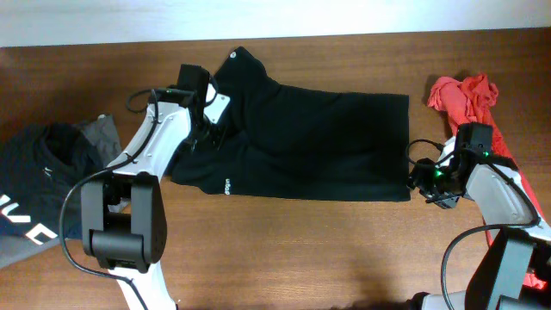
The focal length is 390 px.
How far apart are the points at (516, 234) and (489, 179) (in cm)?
14.8
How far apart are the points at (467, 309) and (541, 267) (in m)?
0.100
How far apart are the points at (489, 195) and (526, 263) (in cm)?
14.3
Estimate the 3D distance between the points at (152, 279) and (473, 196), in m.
0.506
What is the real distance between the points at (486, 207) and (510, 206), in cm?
5.2
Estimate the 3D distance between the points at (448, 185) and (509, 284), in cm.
31.3
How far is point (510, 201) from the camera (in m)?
0.523
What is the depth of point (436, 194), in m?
0.791
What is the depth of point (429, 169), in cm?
80.7
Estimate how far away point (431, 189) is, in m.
0.793
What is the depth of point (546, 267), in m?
0.472
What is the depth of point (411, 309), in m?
0.703
